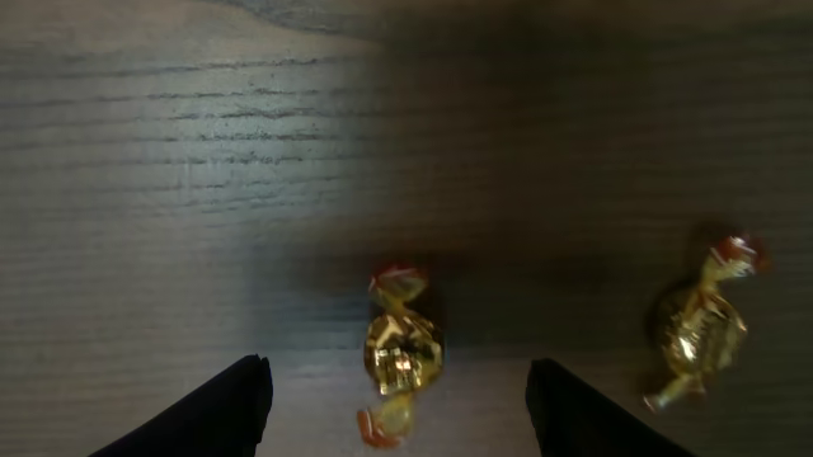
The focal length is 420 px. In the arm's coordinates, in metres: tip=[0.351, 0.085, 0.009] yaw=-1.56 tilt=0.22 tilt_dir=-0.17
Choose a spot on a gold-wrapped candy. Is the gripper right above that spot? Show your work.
Gold-wrapped candy: pixel (403, 345)
Going straight down, the gripper lands at: (404, 339)
Error right in the picture ≈ 0.000 m
Error up in the picture ≈ -0.002 m
Picture right, in the arm's axes = (cos(yaw), sin(yaw)) = (cos(-1.56), sin(-1.56)) = (0.011, -1.000)
Picture up, in the arm's axes = (-sin(yaw), cos(yaw)) = (1.000, 0.011)
Move = error right × picture right + error up × picture up = 0.000 × (0.011, -1.000) + (-0.002) × (1.000, 0.011) = (-0.002, 0.000) m
Goal = tip + move = (0.351, 0.085) + (-0.002, 0.000) = (0.349, 0.085) m
Distance to move = √((-0.002)² + 0.000²) = 0.002 m
Lined up (within 0.02 m)? 0.002 < 0.02, so yes
